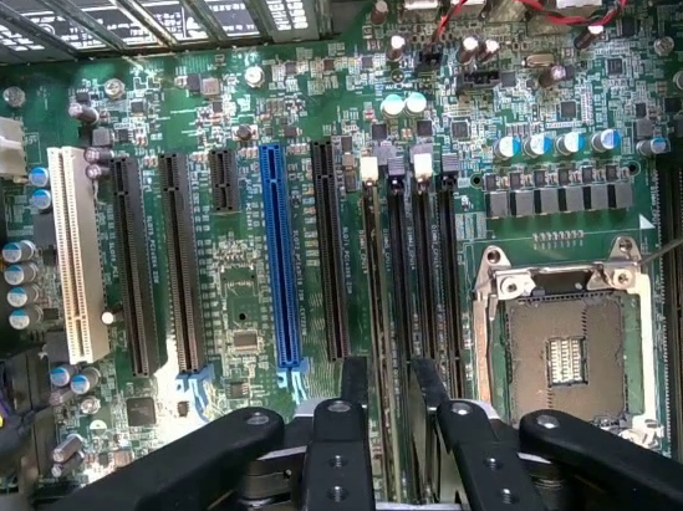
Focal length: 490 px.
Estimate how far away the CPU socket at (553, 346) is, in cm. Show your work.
Real span ≈ 8.0 cm
Endpoints: (474, 351), (657, 341)
Span in the image = √((657 − 474)² + (351 − 341)²) = 183 px
Depth = focal length × real span ÷ span in the image = 490 × 8.0 ÷ 183 = 21.4 cm
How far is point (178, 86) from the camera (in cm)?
20.4
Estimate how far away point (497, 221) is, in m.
0.208
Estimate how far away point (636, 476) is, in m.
0.084
